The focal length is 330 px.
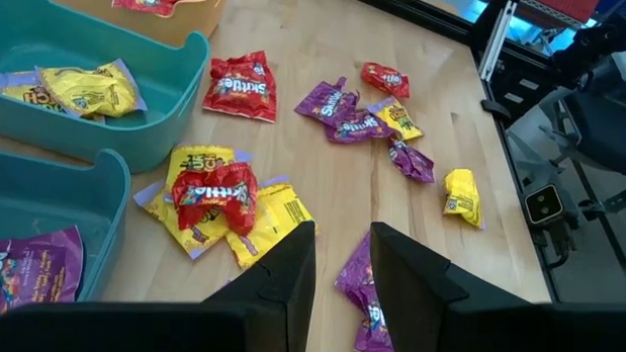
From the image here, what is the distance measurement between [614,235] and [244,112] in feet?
7.69

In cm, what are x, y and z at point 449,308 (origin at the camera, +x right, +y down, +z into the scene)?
(2.4, 2.3, 5.6)

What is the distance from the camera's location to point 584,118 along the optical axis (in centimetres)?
144.0

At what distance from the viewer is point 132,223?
10.77 inches

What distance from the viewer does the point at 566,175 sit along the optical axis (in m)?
2.11

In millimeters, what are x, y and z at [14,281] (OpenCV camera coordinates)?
(-196, 69, 216)

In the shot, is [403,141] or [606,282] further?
[606,282]

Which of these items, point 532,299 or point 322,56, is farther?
point 322,56

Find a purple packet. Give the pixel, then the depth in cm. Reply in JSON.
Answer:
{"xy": [364, 295], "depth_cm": 28.7}

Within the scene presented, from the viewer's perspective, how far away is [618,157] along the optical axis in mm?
1381

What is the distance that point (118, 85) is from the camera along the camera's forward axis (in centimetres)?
32.2

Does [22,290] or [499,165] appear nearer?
[22,290]

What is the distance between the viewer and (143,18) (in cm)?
35.8

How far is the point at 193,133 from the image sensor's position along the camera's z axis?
0.34 m

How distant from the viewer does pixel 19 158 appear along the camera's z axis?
0.23 metres

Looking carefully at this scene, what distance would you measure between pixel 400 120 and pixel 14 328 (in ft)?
1.45

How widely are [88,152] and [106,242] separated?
0.379 feet

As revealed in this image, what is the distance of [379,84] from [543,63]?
0.50 m
